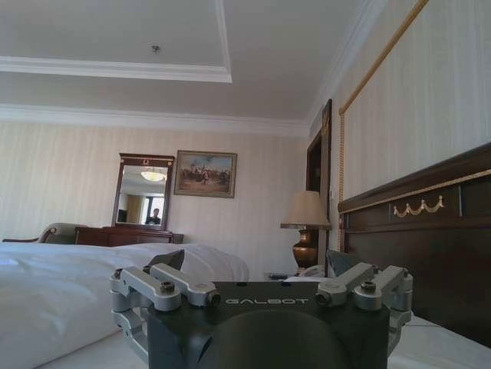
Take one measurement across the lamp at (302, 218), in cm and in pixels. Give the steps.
Real span ~ 53.4 cm
Edges: (294, 195), (316, 256)
Span in the image = sqrt((316 - 294)**2 + (256 - 195)**2) = 65 px
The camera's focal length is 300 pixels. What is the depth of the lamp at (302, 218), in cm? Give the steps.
Depth = focal length * real span / span in the image = 300 * 53.4 / 65 = 246.5 cm
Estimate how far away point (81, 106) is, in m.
4.02
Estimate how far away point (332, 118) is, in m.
2.79
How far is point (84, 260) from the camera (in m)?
1.00
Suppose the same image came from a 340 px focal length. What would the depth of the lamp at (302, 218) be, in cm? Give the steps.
Depth = focal length * real span / span in the image = 340 * 53.4 / 65 = 279.3 cm
